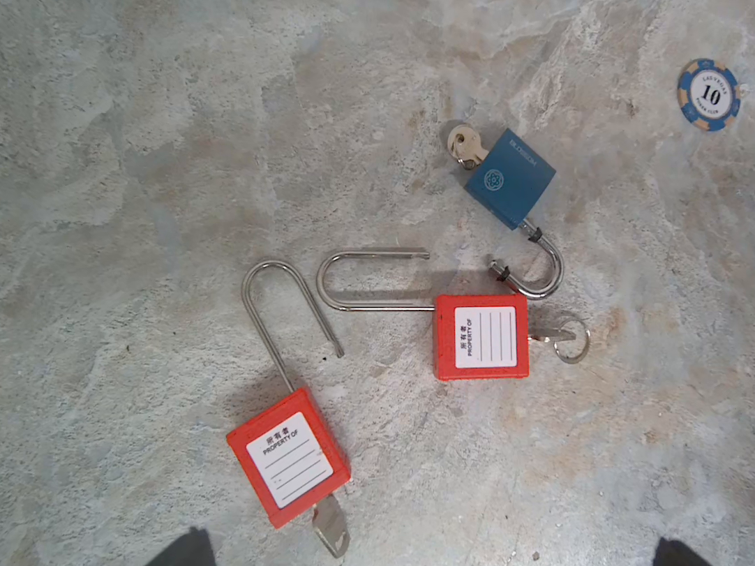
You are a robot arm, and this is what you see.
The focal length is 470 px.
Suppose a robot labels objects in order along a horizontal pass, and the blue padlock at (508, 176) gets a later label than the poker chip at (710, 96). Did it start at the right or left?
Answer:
right
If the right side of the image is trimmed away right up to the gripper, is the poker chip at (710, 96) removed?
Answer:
yes
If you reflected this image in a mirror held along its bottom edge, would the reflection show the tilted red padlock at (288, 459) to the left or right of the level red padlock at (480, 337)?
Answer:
left
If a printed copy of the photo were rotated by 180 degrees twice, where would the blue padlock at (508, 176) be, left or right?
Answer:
right
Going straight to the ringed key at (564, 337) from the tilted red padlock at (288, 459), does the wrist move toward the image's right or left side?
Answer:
right
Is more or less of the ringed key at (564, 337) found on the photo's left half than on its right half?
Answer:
less
